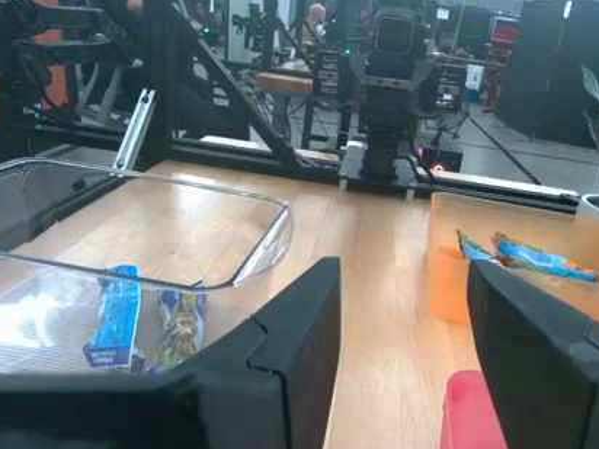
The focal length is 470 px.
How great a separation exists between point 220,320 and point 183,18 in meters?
0.580

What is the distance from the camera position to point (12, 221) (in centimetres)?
46.6

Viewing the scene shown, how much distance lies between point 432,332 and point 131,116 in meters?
0.565

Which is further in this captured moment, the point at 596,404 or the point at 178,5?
the point at 178,5

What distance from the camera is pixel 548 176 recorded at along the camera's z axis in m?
3.031

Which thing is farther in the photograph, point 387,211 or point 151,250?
point 387,211

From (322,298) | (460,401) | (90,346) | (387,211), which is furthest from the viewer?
(387,211)

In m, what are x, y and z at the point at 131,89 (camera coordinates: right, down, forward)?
(-0.283, -0.232, 0.839)

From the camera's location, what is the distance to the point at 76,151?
0.821 meters

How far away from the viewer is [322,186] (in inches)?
29.68

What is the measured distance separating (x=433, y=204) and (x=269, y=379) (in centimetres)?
51.0

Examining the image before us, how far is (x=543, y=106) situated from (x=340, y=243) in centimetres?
404.1

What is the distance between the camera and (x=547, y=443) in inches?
2.73

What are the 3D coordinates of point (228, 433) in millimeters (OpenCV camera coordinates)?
(-6, 18, 43)

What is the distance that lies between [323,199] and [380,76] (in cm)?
21.0

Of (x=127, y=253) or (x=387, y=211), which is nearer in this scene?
(x=127, y=253)

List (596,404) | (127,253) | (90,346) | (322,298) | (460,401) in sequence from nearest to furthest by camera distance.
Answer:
(596,404) < (322,298) < (460,401) < (90,346) < (127,253)

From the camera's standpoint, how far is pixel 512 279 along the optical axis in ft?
0.303

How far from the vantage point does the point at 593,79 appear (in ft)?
1.786

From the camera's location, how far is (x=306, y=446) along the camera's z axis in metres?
0.075

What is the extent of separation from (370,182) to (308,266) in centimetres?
27.6

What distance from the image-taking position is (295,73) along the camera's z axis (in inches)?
71.41

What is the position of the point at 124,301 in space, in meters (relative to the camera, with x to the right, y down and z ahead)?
(-0.101, 0.045, 0.291)
